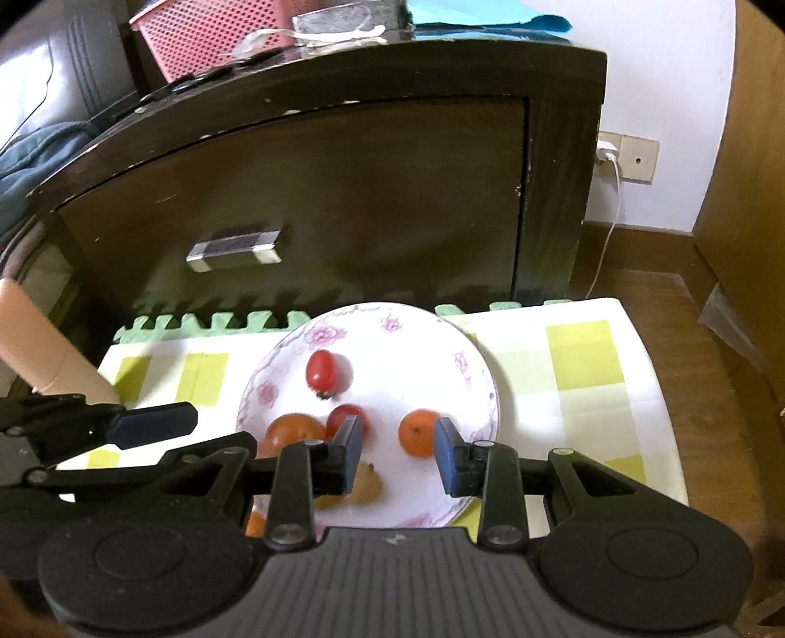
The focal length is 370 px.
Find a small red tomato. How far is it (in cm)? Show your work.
Location: (323, 371)
Endpoints: (323, 350), (323, 399)
Size in the image = 399 - 350 = 49 px
Real size ≈ 3.7 cm
Depth = focal length × real size / size in the image = 370 × 3.7 / 49 = 27.9 cm
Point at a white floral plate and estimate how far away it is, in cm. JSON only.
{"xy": [410, 359], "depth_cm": 27.8}
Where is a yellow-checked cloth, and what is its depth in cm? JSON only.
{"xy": [570, 368], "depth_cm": 25.8}
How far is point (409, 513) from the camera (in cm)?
21.3
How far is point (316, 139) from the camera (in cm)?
20.9
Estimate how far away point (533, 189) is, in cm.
21.9
